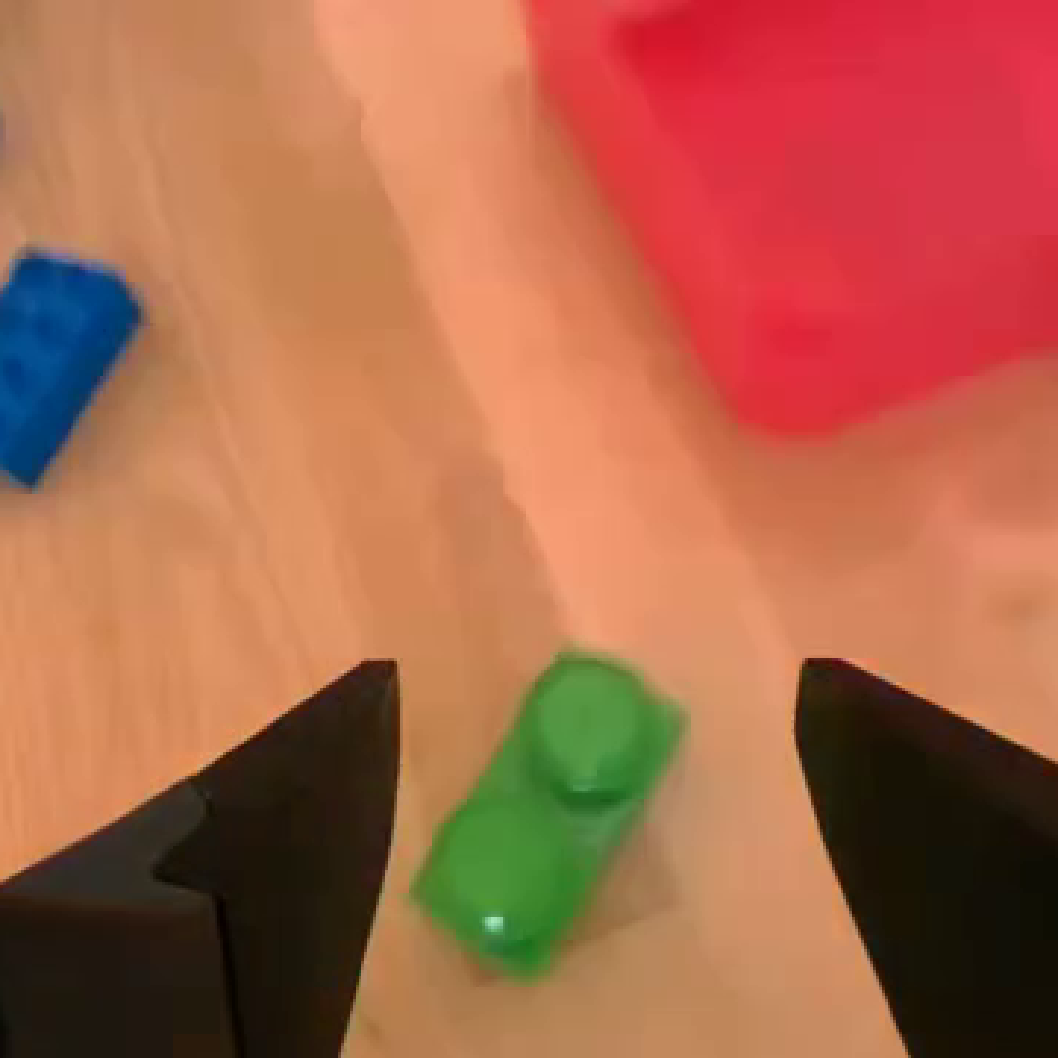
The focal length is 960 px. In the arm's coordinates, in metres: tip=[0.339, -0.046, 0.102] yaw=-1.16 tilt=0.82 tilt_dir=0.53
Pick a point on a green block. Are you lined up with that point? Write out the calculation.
Green block: pixel (548, 815)
Spot straight below the gripper: (611, 809)
Gap right in the image ≈ -0.011 m
Gap up in the image ≈ -0.001 m
Image right, in the arm's axes = (cos(yaw), sin(yaw)) = (cos(-1.16), sin(-1.16)) = (0.399, -0.917)
Image up, in the arm's axes = (-sin(yaw), cos(yaw)) = (0.917, 0.399)
Move = gap right × image right + gap up × image up = -0.011 × (0.399, -0.917) + (-0.001) × (0.917, 0.399) = (-0.005, 0.010) m
Target = tip + move = (0.339, -0.046) + (-0.005, 0.010) = (0.334, -0.036) m
Distance to move = √((-0.005)² + 0.010²) = 0.011 m
Lined up (within 0.02 m)? 0.011 < 0.02, so yes
